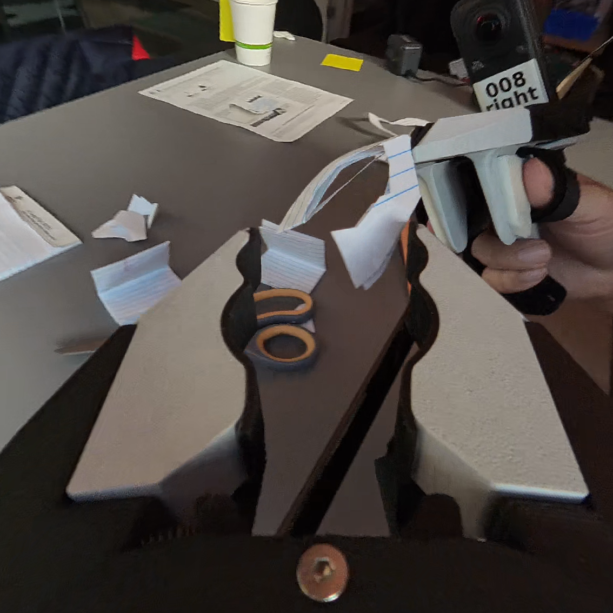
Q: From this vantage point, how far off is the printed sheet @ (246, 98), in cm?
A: Approx. 70.1 cm
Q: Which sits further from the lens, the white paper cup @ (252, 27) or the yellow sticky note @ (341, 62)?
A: The yellow sticky note
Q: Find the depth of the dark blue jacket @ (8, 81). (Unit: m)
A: Approx. 0.840 m
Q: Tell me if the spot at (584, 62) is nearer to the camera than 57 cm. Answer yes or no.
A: No
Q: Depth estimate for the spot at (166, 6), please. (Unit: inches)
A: Approx. 111.4 in
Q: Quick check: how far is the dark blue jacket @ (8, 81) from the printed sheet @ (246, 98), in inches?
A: Approx. 19.6 in
